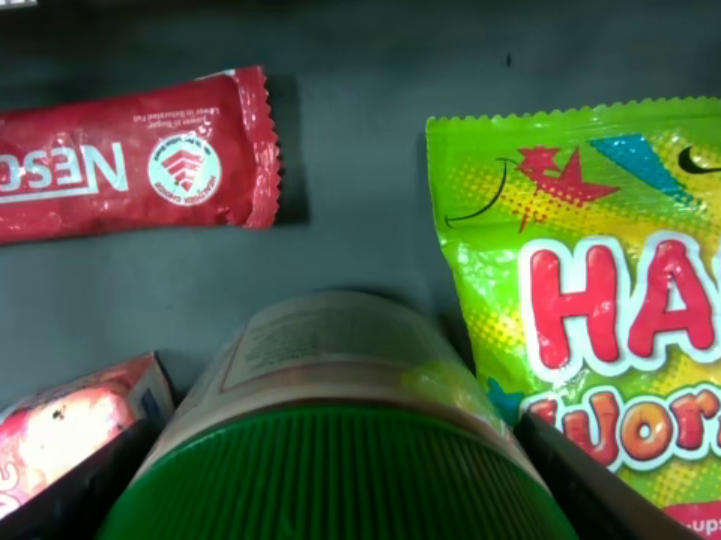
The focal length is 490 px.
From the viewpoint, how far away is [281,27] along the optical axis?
10.4 centimetres

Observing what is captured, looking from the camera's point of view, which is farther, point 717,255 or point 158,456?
point 717,255

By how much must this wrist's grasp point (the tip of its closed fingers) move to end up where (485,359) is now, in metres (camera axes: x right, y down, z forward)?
(0.030, -0.016, 0.006)

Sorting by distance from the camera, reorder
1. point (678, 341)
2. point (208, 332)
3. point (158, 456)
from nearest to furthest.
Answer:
point (158, 456), point (678, 341), point (208, 332)

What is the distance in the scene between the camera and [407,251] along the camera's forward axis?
116mm

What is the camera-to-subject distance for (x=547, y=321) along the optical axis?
97 mm

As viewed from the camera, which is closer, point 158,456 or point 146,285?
point 158,456

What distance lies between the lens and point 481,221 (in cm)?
10.0

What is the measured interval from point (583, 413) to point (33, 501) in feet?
0.308

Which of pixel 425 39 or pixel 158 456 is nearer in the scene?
pixel 158 456

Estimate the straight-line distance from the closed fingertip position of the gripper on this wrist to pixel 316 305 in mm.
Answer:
30

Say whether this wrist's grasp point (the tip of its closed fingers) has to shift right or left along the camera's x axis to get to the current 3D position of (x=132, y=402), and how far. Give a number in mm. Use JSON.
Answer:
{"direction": "left", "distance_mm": 44}

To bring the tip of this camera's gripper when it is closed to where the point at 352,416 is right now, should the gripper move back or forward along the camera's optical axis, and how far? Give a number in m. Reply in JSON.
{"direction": "back", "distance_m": 0.035}

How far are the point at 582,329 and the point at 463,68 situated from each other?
6.1 centimetres

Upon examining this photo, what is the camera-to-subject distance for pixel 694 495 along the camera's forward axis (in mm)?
97

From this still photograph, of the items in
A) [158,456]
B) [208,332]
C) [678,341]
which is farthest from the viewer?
[208,332]

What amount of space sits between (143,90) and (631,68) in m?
0.108

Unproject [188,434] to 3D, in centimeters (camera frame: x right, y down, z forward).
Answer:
(-2.3, 2.2, 6.3)

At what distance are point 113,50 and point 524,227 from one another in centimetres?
9.6

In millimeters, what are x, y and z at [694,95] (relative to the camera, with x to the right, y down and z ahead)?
(75, -39, 111)

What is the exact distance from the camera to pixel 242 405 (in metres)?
0.065

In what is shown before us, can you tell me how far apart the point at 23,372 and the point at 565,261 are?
13.0 cm

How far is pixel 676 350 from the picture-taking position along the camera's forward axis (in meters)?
0.097

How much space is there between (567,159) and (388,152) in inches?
1.47

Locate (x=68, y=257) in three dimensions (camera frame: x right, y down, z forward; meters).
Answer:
(-0.070, -0.003, 0.114)

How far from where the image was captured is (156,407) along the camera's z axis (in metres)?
0.111

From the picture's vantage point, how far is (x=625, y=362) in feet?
0.318
